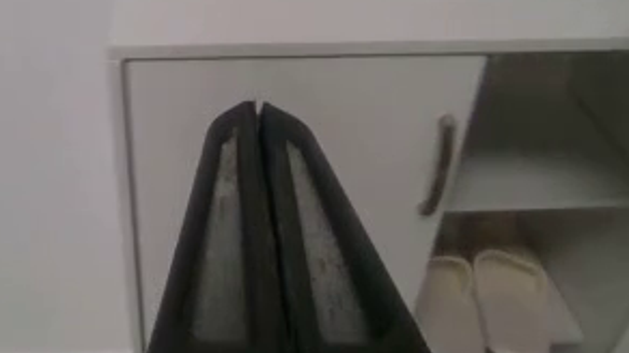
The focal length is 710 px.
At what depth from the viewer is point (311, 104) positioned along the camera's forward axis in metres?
0.459

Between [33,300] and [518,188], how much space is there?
2.051ft

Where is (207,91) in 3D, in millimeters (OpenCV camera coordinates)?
(-67, -53, 434)

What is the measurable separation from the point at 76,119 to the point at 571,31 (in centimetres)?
50.1

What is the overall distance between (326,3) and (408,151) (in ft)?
0.380

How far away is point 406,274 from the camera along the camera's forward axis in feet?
1.930

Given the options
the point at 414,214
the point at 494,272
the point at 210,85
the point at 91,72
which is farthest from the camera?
the point at 494,272

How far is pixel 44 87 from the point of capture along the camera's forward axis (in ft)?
2.344

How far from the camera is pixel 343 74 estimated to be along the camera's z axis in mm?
450

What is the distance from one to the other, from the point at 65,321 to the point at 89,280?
0.093m

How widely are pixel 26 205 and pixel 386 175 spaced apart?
0.494m

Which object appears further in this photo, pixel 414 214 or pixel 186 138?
pixel 414 214

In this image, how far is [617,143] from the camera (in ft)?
2.447

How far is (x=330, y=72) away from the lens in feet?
1.467

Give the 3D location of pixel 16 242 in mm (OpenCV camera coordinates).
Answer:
(-373, 83, 844)

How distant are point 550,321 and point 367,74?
1.597 feet

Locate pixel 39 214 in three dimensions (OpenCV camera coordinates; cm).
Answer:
(-33.4, 4.7, 82.3)

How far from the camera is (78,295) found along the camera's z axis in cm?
92.3

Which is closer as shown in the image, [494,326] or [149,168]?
[149,168]

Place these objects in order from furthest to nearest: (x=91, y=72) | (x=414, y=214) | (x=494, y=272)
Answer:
(x=494, y=272)
(x=91, y=72)
(x=414, y=214)

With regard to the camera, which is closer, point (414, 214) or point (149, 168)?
point (149, 168)

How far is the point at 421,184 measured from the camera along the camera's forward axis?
0.525 metres

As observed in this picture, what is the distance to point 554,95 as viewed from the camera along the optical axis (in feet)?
2.688
